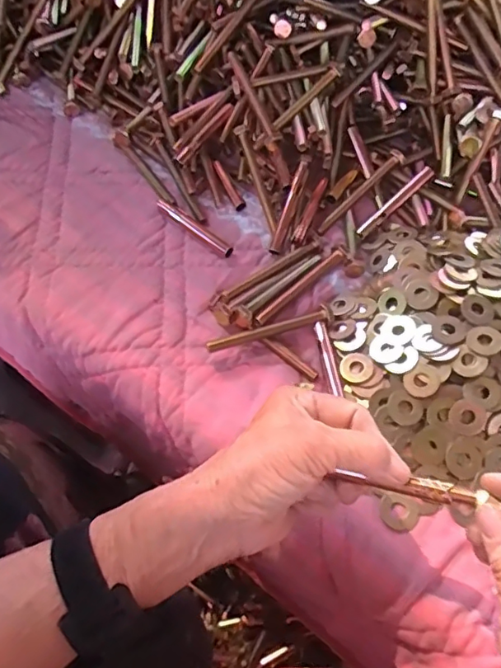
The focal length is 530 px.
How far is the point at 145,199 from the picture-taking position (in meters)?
0.49

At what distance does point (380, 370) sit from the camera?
1.304ft

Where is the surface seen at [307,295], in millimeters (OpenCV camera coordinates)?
(48, -32, 447)

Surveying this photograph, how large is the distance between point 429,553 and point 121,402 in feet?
0.80

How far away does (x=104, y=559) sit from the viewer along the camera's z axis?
265mm

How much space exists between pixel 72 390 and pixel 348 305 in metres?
0.25

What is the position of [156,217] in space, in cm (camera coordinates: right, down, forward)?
(-8.5, -10.5, 48.4)

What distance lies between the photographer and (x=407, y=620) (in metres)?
0.33

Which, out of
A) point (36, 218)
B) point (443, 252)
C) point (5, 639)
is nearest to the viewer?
point (5, 639)

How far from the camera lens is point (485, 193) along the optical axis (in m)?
0.46

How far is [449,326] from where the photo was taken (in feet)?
1.28

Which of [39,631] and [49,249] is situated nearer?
[39,631]

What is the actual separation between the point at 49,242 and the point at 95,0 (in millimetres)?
282

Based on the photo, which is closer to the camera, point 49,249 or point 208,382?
point 208,382

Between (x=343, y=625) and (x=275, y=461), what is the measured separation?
0.19 meters

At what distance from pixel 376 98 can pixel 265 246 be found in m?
0.18

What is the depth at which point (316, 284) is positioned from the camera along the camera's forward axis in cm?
45.1

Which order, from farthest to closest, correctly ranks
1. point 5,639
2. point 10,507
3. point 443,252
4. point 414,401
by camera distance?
1. point 443,252
2. point 414,401
3. point 10,507
4. point 5,639

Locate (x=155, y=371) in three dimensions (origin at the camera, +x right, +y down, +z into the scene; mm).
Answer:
(-71, 28, 398)

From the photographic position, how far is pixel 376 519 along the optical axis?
1.129ft

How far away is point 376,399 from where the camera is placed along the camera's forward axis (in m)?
0.38

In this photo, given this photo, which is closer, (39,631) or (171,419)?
(39,631)

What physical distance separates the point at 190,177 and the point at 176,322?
0.497 ft
